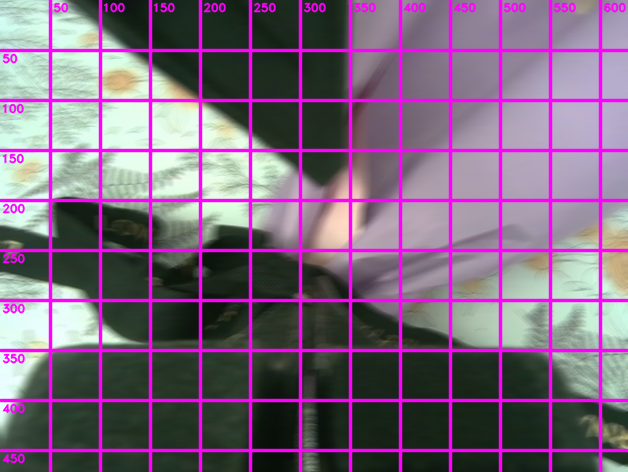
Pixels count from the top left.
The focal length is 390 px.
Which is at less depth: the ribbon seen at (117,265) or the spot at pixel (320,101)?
Checking the ribbon seen at (117,265) against the spot at pixel (320,101), the one with less depth is the spot at pixel (320,101).
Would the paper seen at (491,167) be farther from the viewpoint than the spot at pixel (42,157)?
Nope.
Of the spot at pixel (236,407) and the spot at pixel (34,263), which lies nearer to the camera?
The nearer to the camera, of the spot at pixel (236,407) and the spot at pixel (34,263), is the spot at pixel (236,407).
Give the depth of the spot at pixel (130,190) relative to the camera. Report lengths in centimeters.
The estimated depth of the spot at pixel (130,190) from the camera is 22.9 cm.
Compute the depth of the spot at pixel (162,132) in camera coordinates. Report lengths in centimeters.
The photo places the spot at pixel (162,132) at a depth of 24.4 cm.
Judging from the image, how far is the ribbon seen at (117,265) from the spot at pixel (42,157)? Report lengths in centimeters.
The estimated distance from the spot at pixel (42,157) to the ribbon seen at (117,265) is 12.4 cm.
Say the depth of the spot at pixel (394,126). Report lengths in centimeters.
The distance from the camera to the spot at pixel (394,126) is 23.7 cm.
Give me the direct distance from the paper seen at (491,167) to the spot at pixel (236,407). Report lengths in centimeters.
The straight-line distance between the paper seen at (491,167) and the spot at pixel (236,407) is 14.9 cm.
